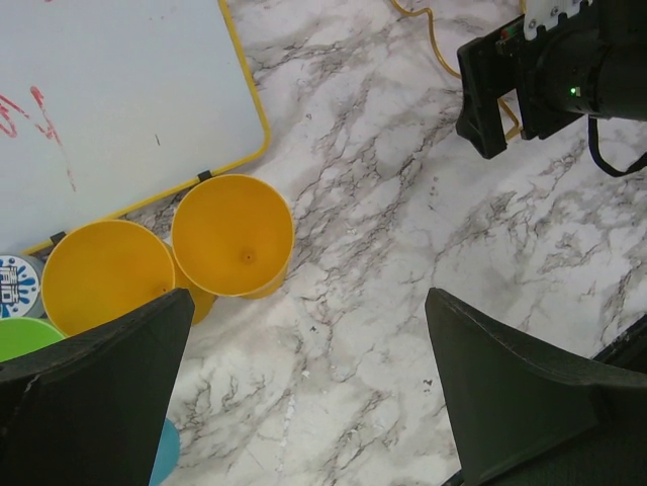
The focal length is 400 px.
(1) From the camera, how far is the yellow cup seen at (233, 232)?
Solution: approximately 346 mm
(2) Please report the distance between the lens and the green cup seen at (23, 334).
Solution: approximately 254 mm
(3) Could you work out how far sideways the hand needs to shift to line up with the yellow cup seen at (233, 232)?
Solution: left 75 mm
(4) is the green cup seen at (23, 334) on the gripper's right side
(yes/no)
Solution: no
